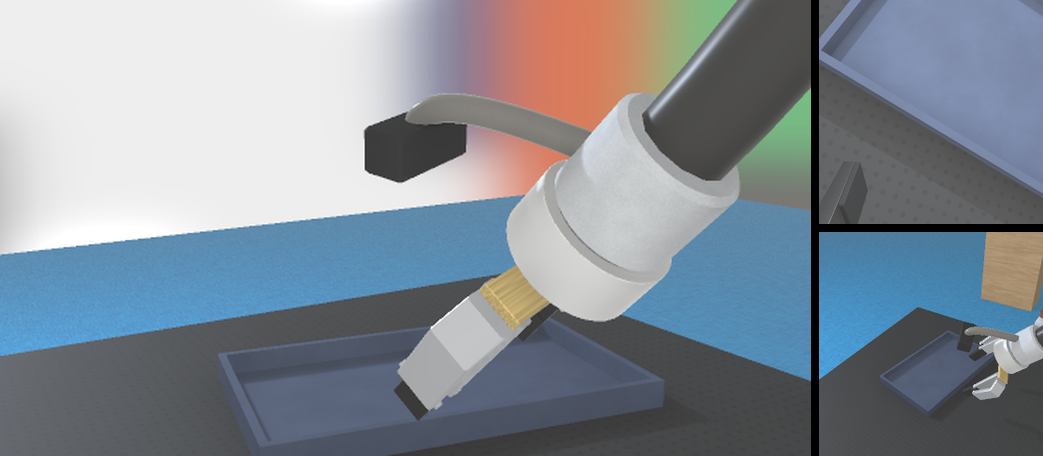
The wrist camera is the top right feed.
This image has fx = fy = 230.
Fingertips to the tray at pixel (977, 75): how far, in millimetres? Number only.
92
